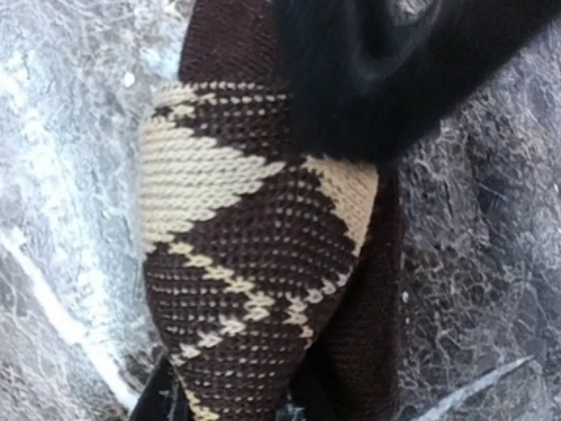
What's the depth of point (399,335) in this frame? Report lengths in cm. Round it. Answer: I'd estimate 10 centimetres.
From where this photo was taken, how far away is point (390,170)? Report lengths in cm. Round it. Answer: It's 9 centimetres away.
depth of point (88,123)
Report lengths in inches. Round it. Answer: 4 inches or so.
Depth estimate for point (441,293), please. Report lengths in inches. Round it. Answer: Depth: 4 inches.
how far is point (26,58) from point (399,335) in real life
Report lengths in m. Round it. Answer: Just about 0.11 metres.
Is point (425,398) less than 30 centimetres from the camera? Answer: Yes
